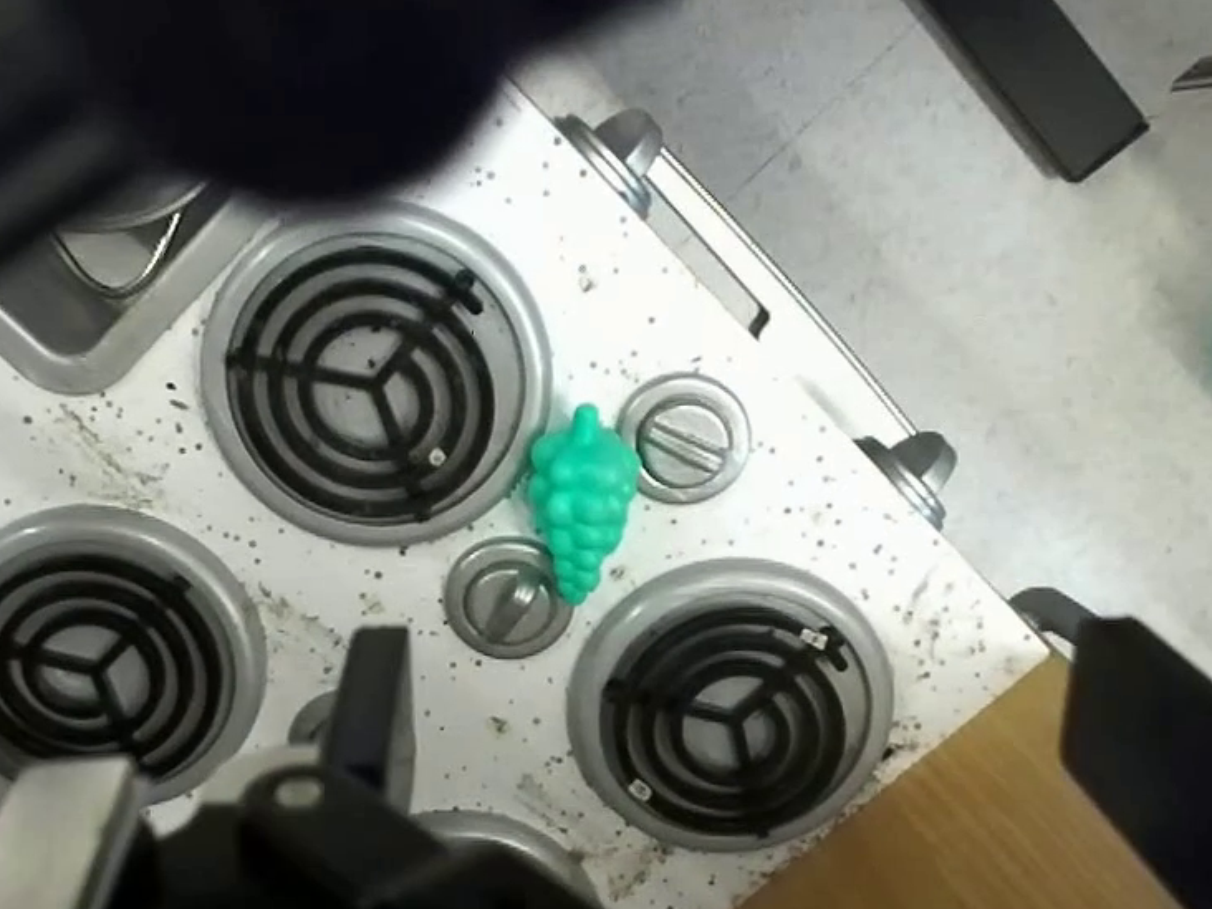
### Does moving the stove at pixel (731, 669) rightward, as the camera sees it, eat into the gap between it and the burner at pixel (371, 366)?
No

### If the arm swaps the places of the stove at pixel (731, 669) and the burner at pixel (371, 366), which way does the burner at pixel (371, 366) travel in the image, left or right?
Right

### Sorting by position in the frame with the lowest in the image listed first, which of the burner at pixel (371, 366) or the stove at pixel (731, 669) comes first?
The stove

